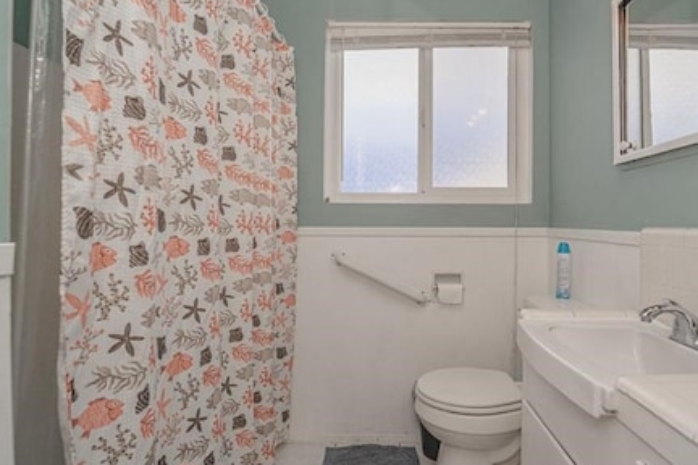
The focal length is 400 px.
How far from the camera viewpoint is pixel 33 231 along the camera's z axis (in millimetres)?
776

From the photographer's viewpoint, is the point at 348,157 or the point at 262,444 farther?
the point at 348,157

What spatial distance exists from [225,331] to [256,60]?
917 millimetres

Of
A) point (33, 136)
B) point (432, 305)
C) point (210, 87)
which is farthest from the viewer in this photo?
point (432, 305)

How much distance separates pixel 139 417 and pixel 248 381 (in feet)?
1.86

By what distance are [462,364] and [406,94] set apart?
1.31 metres

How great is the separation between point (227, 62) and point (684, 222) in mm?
1371

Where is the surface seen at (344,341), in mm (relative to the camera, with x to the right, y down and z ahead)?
(0, 509, 1907)

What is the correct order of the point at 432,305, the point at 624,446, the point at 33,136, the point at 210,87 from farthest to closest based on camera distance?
the point at 432,305 → the point at 210,87 → the point at 33,136 → the point at 624,446

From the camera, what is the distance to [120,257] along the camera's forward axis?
0.82m

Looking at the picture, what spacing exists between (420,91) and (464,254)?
81 centimetres

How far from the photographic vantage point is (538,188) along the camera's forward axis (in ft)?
5.88

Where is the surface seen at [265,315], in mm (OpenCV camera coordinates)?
(-288, 304, 1535)

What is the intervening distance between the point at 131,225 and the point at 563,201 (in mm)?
1575

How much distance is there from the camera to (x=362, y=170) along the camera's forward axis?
1.95m

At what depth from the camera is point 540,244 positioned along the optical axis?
1788mm

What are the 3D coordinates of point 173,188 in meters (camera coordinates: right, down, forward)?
(-0.40, -0.11, 1.01)

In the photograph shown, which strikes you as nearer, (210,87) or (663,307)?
(663,307)

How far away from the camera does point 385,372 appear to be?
1874 mm

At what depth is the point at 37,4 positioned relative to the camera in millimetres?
745

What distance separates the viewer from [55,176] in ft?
2.68

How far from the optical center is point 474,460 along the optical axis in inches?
54.1

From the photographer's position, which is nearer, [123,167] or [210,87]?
[123,167]
